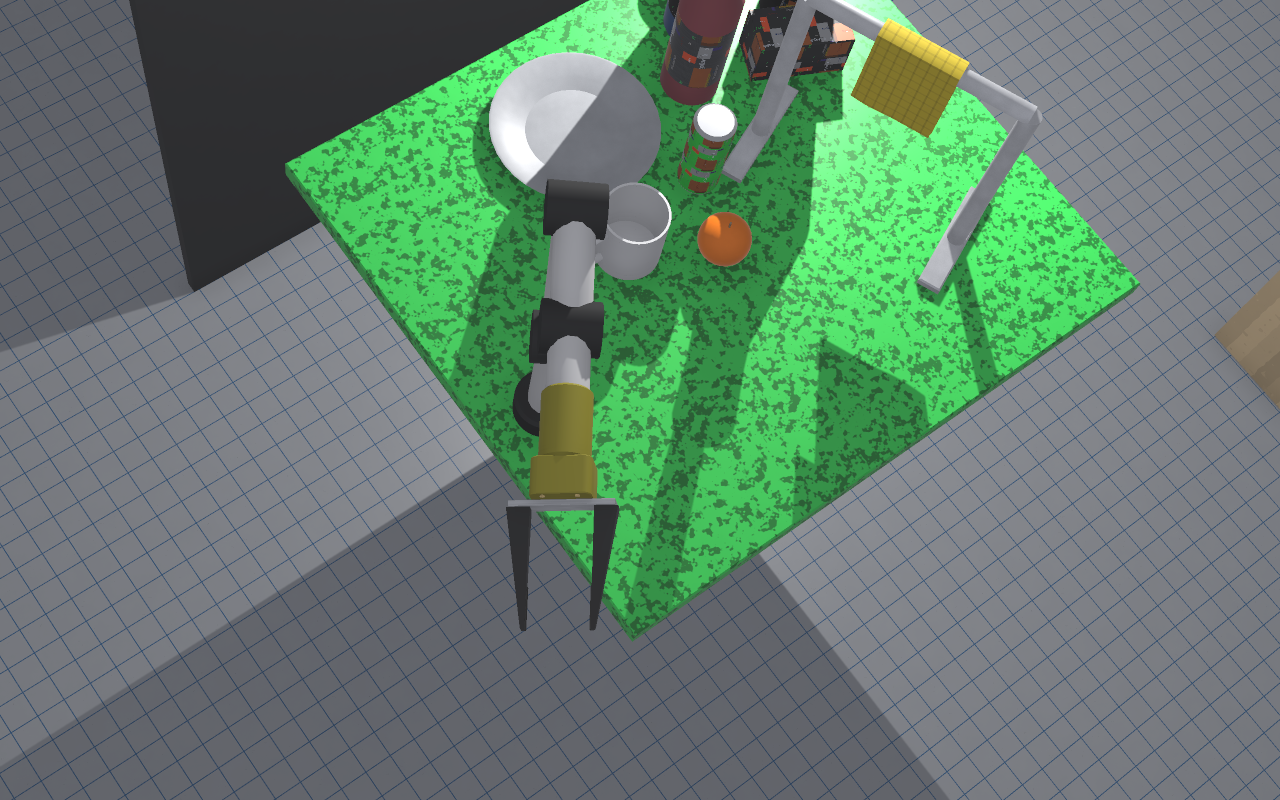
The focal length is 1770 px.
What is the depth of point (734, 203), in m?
2.220
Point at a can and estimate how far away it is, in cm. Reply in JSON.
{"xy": [706, 148], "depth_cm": 211.5}
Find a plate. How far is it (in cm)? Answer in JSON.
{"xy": [574, 122], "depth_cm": 222.9}
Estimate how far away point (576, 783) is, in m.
2.831
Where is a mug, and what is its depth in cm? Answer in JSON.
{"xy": [633, 231], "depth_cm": 217.9}
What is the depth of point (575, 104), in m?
2.240
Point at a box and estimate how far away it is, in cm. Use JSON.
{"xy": [815, 53], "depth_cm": 226.7}
